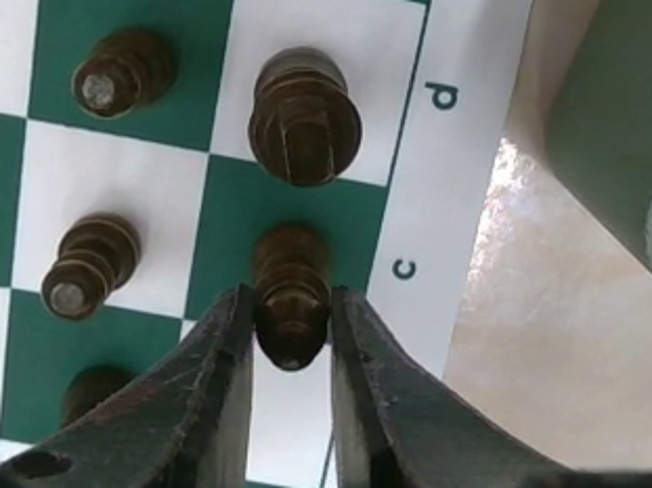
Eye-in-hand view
* **camera range to the point at (x=55, y=158):** 16 centimetres
* **the point at (x=466, y=442) → the point at (x=93, y=476) length:** 4 centimetres
* **the point at (x=451, y=409) distance from viewpoint:** 9 centimetres
* **the point at (x=93, y=476) depth (from camera):** 7 centimetres
* **the point at (x=154, y=95) observed depth:** 15 centimetres
